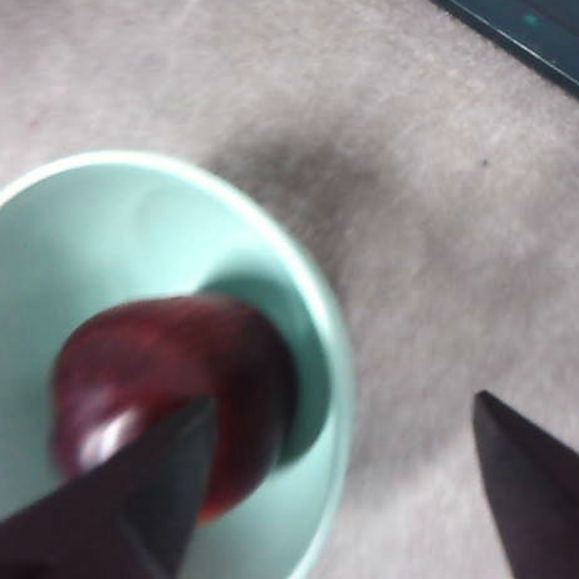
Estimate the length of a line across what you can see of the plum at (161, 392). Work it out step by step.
Actual size ~ 6.3 cm
Endpoints: (57, 358), (286, 433)
Apparent size = sqrt((286 - 57)**2 + (433 - 358)**2) = 241 px
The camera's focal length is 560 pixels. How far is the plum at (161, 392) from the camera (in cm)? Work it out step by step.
Distance = focal length * actual size / apparent size = 560 * 6.3 / 241 = 14.6 cm
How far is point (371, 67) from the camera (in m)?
0.171
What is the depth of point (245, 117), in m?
0.183
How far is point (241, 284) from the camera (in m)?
0.171
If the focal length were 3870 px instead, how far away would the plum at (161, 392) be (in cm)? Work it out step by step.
Distance = focal length * actual size / apparent size = 3870 * 6.3 / 241 = 101.2 cm
